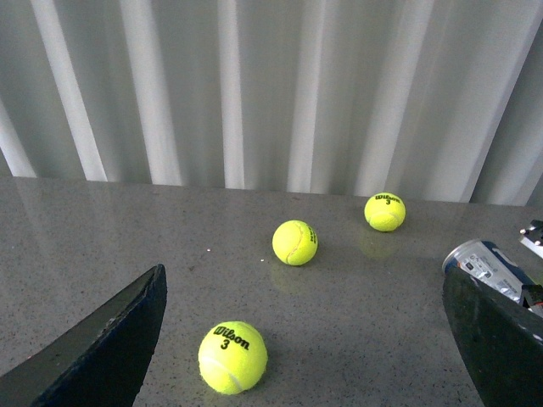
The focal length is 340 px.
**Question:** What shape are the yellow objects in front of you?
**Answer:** Round, like spheres

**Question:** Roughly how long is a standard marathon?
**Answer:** About 42.2 kilometres

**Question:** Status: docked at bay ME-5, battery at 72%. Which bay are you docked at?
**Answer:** Bay ME-5

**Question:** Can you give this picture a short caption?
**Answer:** Three yellow tennis balls and a silver can sit on a dark surface in front of a pale curtain.

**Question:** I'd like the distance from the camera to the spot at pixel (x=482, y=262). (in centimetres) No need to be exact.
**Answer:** 35

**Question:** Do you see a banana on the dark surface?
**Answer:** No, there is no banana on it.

